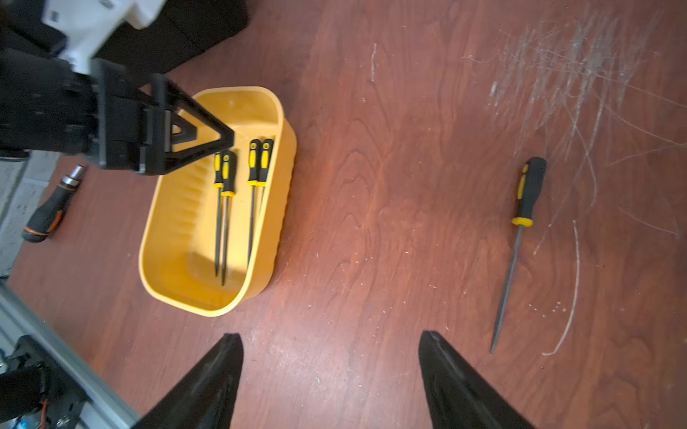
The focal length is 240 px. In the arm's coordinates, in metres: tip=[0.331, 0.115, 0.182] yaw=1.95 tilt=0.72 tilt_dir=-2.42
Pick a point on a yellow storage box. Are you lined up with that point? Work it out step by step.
Yellow storage box: at (177, 245)
Where the gripper would land if lowered vertically: (379, 296)
Gap right in the picture ≈ -0.267 m
Gap up in the picture ≈ 0.053 m
Picture right, in the arm's axes = (cos(yaw), sin(yaw)) = (cos(1.95), sin(1.95)) = (-0.370, 0.929)
Picture up, in the arm's axes = (-sin(yaw), cos(yaw)) = (-0.929, -0.370)
Move = gap right × picture right + gap up × picture up = -0.267 × (-0.370, 0.929) + 0.053 × (-0.929, -0.370) = (0.050, -0.268) m
Target = tip + move = (0.331, 0.115) + (0.050, -0.268) = (0.381, -0.153) m
Length of the move = √(0.050² + (-0.268)²) = 0.273 m
Lined up (within 0.02 m)? 0.273 ≥ 0.02, so no
